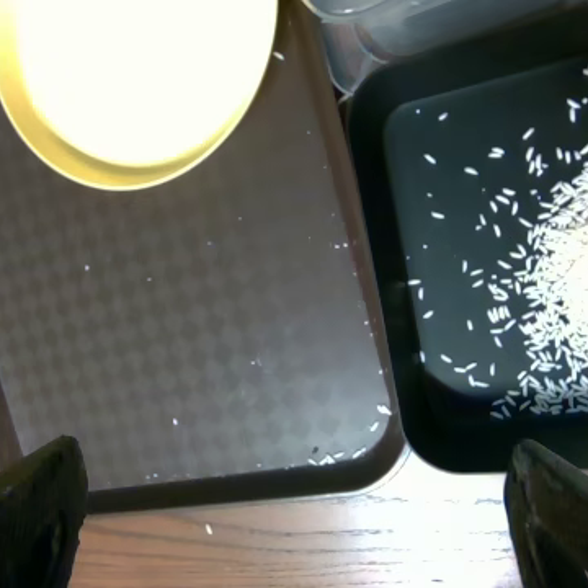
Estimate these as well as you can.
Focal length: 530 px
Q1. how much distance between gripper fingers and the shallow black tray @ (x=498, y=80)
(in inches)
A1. 8.9 in

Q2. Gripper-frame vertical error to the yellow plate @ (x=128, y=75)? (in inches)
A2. 2.3 in up

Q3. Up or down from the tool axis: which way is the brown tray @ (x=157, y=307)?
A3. down

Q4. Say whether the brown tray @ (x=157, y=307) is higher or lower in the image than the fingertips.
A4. higher

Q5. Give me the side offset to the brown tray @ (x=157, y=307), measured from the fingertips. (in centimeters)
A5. 8.2 cm left

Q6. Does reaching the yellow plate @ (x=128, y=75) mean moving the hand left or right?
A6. left

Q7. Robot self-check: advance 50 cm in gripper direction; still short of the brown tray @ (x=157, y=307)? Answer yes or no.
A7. no

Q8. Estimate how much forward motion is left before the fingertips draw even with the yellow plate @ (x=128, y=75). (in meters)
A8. 0.260 m

